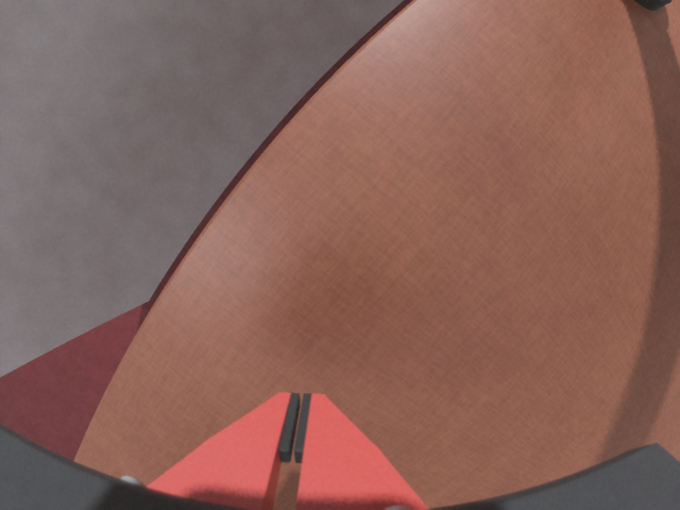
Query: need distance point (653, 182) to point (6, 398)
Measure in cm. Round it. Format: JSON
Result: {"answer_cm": 225}
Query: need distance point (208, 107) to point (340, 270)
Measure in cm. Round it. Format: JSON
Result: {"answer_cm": 48}
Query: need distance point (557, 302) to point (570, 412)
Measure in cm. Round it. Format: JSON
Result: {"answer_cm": 8}
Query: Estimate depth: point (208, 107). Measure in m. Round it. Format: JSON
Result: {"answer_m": 0.48}
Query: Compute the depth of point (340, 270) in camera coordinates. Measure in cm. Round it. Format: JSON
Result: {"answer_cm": 14}
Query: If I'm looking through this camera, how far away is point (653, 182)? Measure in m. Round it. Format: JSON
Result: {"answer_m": 0.13}
